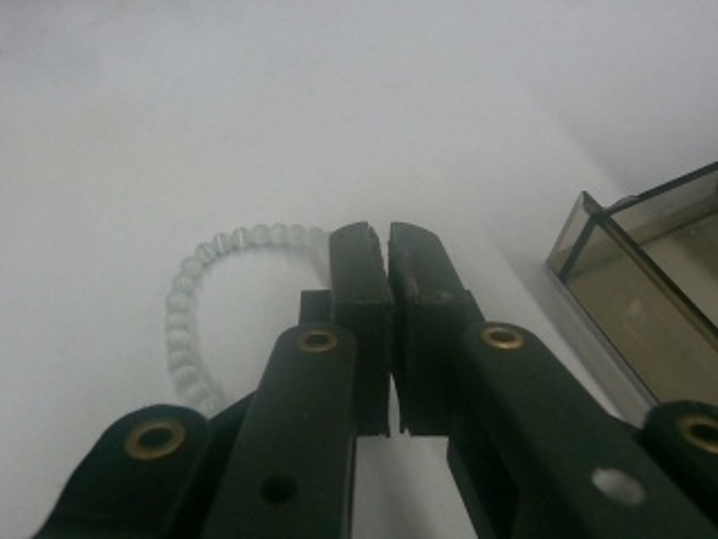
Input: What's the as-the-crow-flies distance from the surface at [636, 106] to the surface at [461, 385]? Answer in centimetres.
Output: They're about 15.7 centimetres apart.
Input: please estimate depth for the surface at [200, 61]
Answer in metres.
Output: Approximately 0.192 metres.
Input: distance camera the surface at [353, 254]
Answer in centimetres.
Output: Estimated at 9.4 centimetres.
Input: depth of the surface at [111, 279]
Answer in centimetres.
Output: The surface at [111, 279] sits about 13.6 centimetres away.
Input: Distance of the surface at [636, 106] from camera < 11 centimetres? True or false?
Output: False.
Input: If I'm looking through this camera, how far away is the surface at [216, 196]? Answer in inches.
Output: 6.0 inches.
